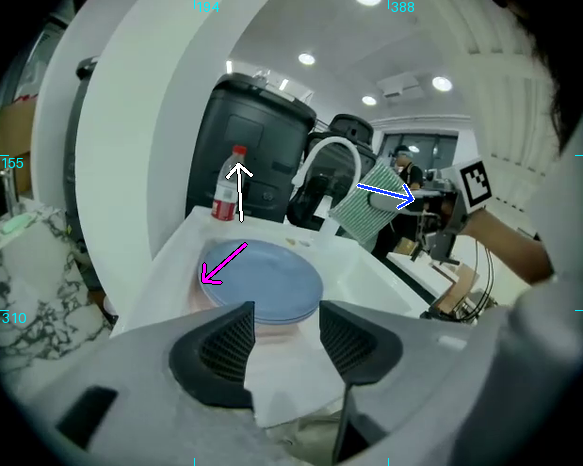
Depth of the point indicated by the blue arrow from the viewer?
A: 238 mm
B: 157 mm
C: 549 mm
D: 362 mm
B: 157 mm

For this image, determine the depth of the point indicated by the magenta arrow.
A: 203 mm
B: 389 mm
A: 203 mm

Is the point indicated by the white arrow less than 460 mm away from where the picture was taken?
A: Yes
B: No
A: Yes

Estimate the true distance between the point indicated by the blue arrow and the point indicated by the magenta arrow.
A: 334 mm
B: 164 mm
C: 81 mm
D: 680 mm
A: 334 mm

